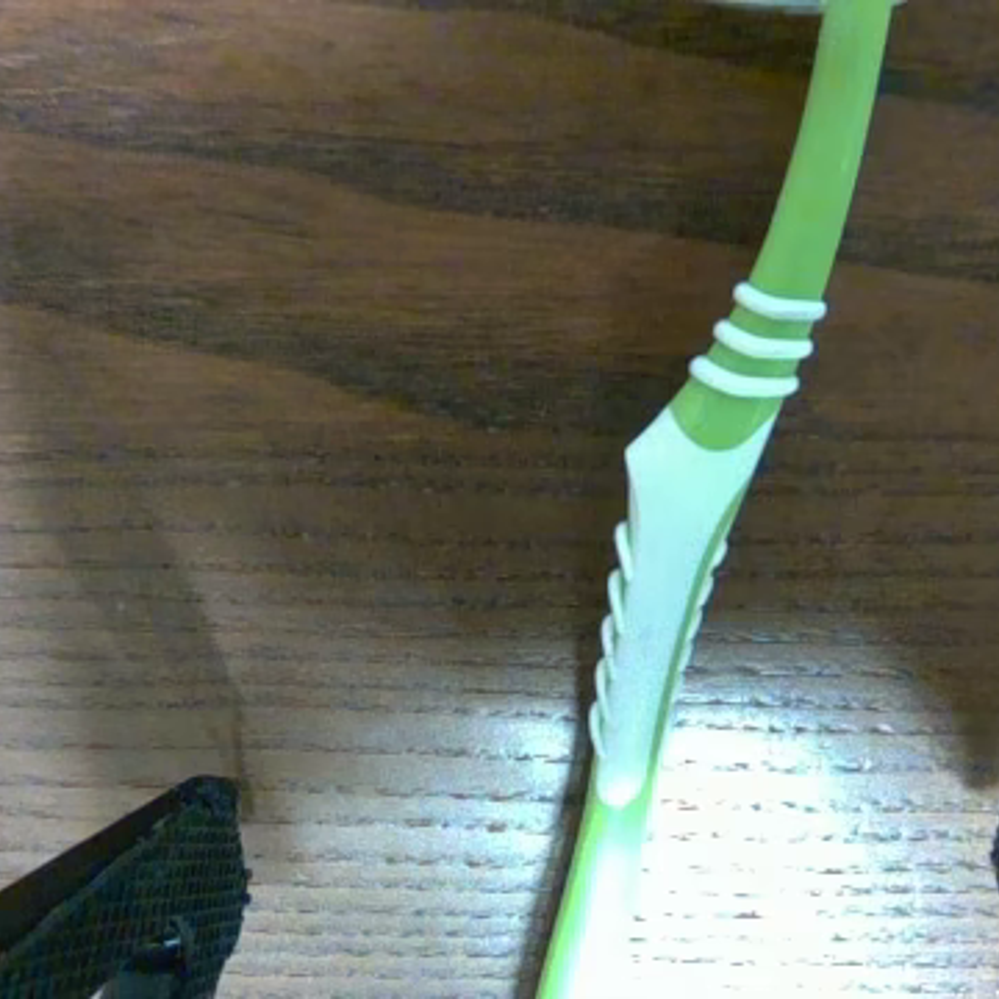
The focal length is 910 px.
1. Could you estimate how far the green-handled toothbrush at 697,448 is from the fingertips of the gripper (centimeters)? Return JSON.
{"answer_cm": 4.3}
